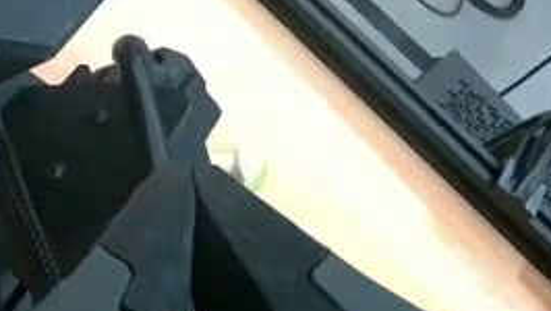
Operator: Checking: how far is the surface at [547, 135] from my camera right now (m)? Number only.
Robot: 0.41
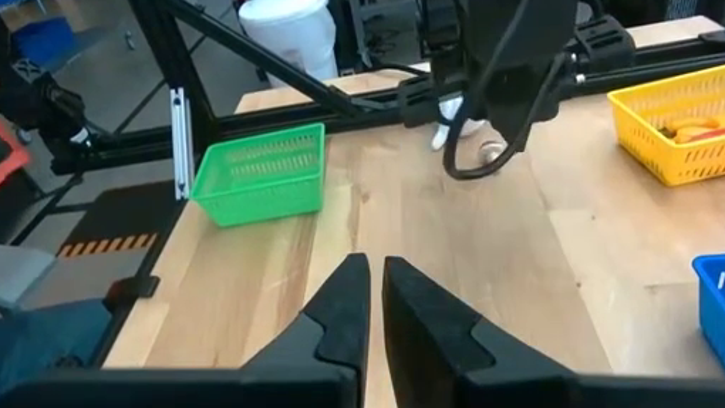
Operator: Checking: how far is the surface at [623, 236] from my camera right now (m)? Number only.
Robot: 0.42
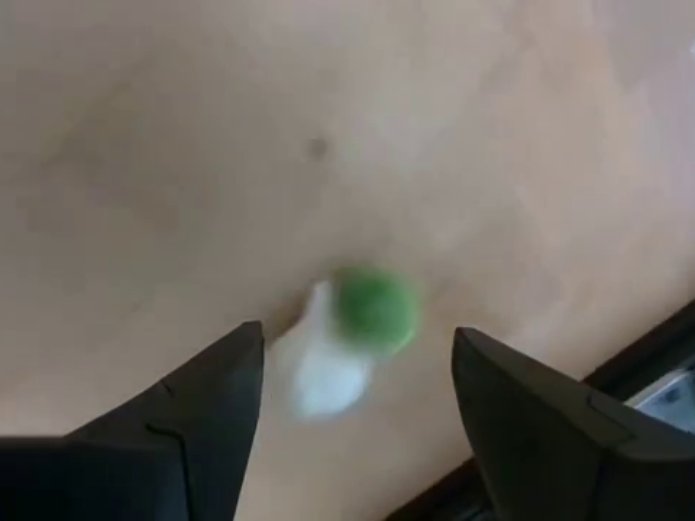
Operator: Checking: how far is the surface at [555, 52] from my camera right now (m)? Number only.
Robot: 0.14
